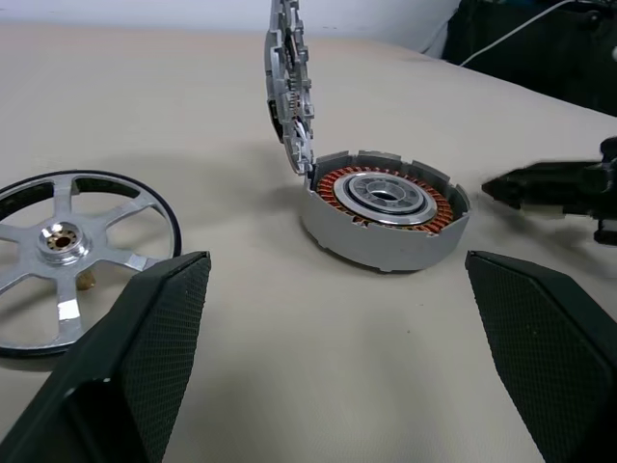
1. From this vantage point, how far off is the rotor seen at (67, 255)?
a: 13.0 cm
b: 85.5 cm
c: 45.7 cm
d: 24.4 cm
a: 13.0 cm
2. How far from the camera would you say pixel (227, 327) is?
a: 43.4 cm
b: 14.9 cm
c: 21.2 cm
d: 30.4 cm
b: 14.9 cm
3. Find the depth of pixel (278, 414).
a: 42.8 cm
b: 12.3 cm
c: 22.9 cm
b: 12.3 cm
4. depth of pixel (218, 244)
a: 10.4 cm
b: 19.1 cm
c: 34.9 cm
b: 19.1 cm
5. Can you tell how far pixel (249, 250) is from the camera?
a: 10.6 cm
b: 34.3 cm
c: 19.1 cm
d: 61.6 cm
c: 19.1 cm
